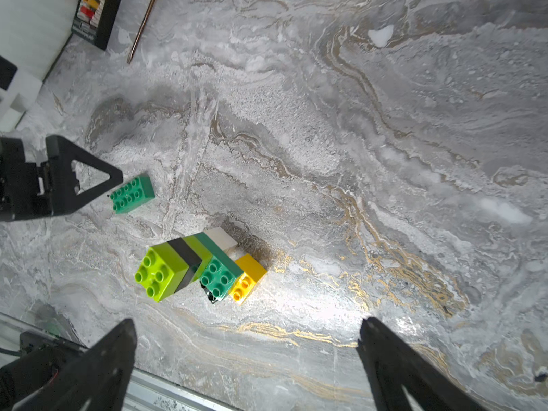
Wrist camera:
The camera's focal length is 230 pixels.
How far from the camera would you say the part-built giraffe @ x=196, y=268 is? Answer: 20.6 cm
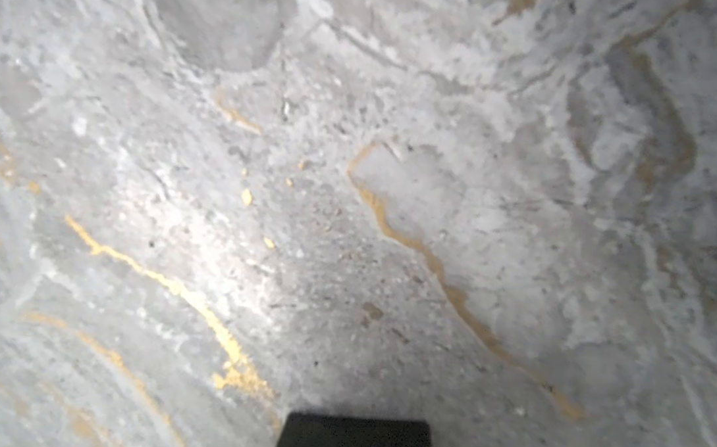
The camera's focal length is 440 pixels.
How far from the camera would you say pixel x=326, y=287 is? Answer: 8.9 cm
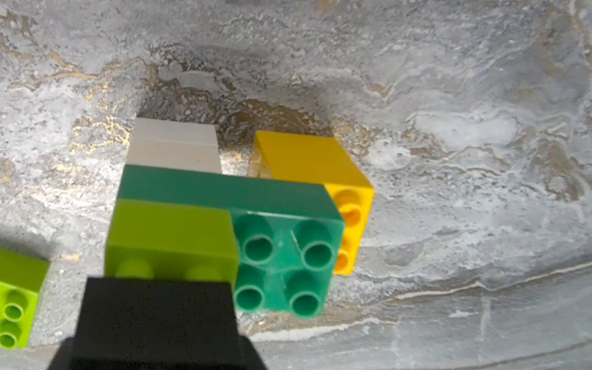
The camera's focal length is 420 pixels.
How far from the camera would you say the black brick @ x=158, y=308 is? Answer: 8.6 cm
